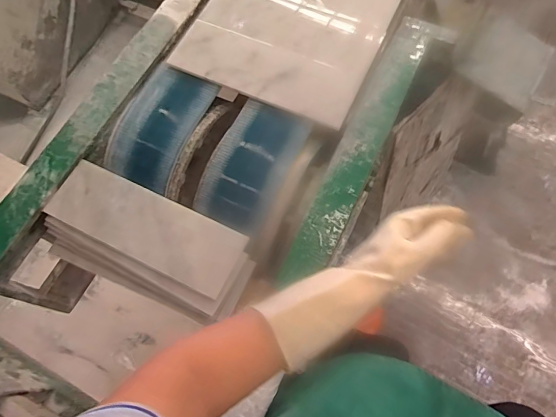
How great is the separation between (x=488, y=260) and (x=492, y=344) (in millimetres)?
242

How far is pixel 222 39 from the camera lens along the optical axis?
66.1 cm

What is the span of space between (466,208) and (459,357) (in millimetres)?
459

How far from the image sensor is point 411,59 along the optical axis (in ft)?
2.182

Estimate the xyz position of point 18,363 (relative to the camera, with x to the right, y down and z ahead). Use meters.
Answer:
(-0.649, 0.387, 1.032)

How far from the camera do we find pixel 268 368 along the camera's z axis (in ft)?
1.273

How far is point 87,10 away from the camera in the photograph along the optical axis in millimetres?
1467

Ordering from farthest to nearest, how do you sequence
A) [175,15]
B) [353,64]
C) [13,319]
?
[13,319] → [175,15] → [353,64]

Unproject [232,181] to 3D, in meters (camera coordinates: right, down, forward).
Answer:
(-0.069, -0.040, 0.610)

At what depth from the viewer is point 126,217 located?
609mm

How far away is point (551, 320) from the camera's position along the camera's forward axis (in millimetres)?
1166

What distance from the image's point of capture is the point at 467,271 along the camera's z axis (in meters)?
1.269

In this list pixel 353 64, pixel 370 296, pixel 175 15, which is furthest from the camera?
pixel 175 15

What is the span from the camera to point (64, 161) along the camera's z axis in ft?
2.121

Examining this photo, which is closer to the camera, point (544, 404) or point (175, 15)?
point (175, 15)

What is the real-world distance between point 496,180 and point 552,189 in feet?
0.599

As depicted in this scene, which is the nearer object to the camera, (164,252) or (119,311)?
(164,252)

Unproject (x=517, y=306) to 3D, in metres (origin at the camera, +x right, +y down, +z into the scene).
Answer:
(0.699, 0.287, 1.174)

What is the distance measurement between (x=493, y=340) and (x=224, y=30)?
1087 mm

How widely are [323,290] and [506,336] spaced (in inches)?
39.91

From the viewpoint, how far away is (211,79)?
25.11 inches

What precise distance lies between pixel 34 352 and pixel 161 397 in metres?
1.115

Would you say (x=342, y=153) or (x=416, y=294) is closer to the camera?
(x=342, y=153)
